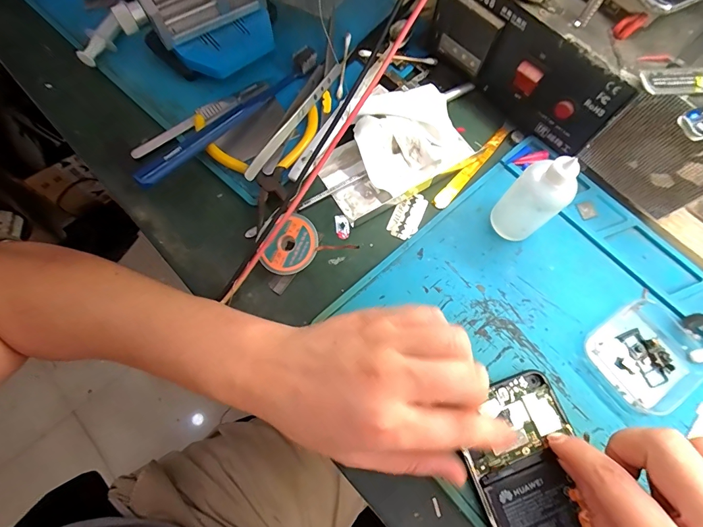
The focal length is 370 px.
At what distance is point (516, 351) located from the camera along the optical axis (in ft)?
0.869

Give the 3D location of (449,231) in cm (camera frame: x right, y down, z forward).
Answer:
(7.7, -2.5, 29.6)

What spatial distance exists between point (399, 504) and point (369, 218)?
0.646ft

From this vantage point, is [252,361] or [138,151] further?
[138,151]

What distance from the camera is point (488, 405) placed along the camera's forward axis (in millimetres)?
245

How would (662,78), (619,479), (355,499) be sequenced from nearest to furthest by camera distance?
(619,479)
(662,78)
(355,499)

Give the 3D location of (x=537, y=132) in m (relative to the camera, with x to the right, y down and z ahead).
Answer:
(0.155, -0.109, 0.312)

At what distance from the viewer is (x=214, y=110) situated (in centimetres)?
32.9

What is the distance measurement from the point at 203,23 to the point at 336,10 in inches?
4.80

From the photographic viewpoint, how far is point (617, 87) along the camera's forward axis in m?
0.244

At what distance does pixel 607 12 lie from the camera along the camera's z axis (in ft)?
0.832

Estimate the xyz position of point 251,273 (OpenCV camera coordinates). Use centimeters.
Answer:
(-7.4, 0.7, 27.5)

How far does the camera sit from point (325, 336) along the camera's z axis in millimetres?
222

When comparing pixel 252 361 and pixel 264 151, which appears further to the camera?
pixel 264 151

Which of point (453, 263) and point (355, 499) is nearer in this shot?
point (453, 263)

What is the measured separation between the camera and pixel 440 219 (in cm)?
29.8

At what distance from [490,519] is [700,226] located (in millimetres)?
281

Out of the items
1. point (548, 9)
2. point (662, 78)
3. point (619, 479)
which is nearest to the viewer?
point (619, 479)

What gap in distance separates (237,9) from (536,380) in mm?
384

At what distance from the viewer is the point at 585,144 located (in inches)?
11.44

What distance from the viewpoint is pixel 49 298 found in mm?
242

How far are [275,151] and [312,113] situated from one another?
1.80 inches

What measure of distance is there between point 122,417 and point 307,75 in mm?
1026
